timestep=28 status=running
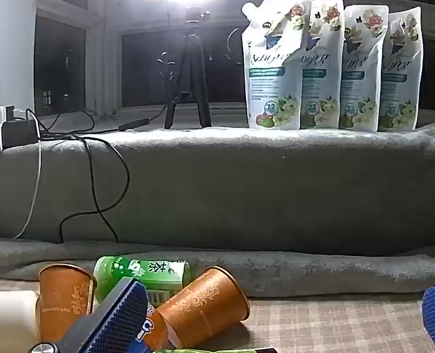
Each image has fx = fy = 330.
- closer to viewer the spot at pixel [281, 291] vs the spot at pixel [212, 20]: spot at pixel [281, 291]
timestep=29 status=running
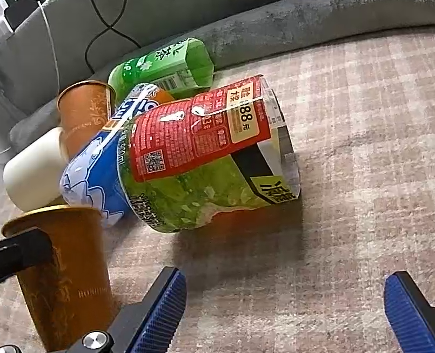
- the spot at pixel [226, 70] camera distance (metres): 0.382
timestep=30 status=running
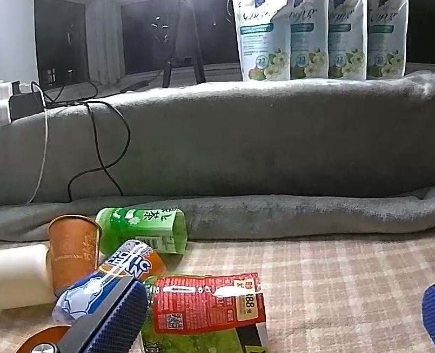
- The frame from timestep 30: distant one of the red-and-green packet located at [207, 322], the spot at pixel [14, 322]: spot at pixel [14, 322]
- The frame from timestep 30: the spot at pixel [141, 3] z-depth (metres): 1.152
